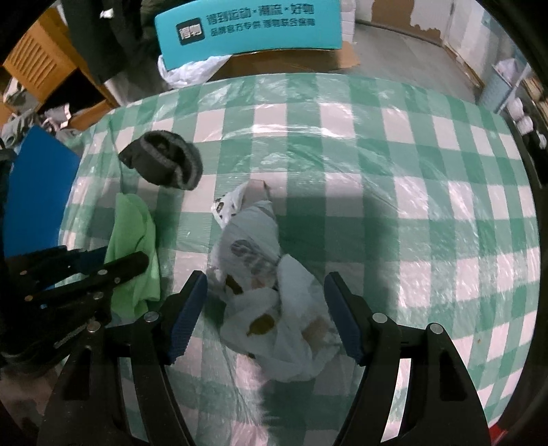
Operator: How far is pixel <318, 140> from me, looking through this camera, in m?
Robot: 0.165 m
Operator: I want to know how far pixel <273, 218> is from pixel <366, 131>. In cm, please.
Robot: 11.6 cm
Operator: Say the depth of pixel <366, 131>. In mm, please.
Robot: 157 mm
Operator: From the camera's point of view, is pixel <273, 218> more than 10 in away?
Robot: nope
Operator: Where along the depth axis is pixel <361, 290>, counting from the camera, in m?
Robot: 0.136 m
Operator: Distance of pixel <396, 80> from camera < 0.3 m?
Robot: nope
